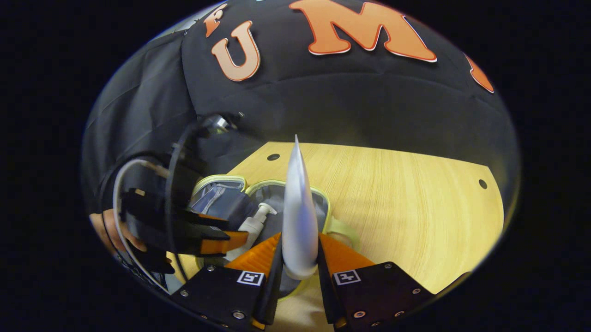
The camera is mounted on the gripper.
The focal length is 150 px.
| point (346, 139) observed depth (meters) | 0.506 |
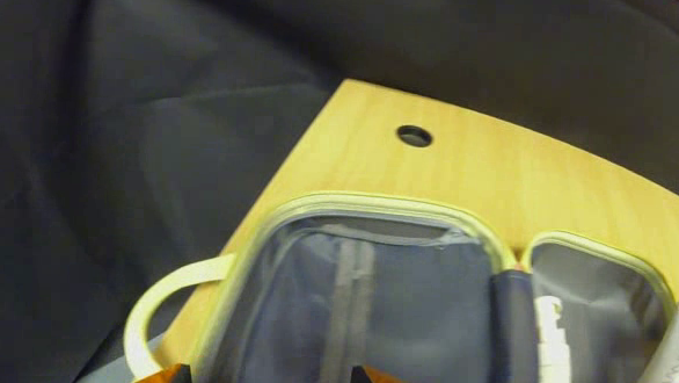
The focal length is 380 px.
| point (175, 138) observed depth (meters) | 0.657 |
